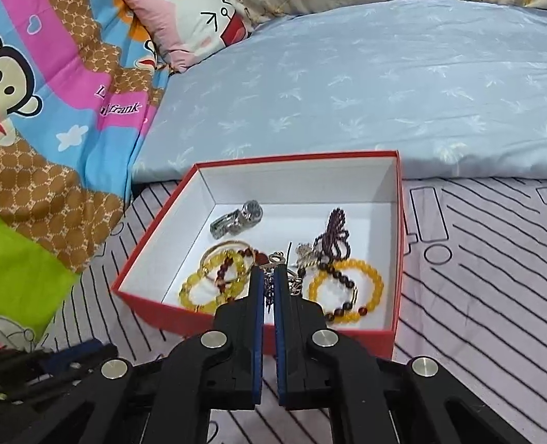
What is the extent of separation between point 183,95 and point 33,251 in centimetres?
45.0

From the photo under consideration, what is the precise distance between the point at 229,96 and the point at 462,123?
40.7cm

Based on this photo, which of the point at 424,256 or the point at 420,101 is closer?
the point at 424,256

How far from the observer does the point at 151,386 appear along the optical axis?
6.8 centimetres

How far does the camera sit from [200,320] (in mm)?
221

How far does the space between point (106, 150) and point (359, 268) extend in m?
0.45

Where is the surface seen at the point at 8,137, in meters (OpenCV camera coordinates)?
(-0.418, -0.124, 0.362)

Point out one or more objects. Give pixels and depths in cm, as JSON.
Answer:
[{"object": "small pink cushion", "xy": [191, 17], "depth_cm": 75.7}, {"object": "blue pillow", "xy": [397, 84], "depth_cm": 44.3}]

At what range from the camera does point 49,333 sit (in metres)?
0.30

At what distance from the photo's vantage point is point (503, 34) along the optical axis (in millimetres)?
531

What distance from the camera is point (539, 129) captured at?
0.944ft

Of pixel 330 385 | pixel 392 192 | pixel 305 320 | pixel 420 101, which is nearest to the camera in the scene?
pixel 330 385

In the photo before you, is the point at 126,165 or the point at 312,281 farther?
the point at 126,165

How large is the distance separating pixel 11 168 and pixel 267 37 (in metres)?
0.78

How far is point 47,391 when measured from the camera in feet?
0.40

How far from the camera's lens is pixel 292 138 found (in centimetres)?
40.0

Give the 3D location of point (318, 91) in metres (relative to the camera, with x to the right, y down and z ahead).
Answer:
(0.073, -0.210, 0.483)

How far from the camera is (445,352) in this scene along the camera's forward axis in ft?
0.66
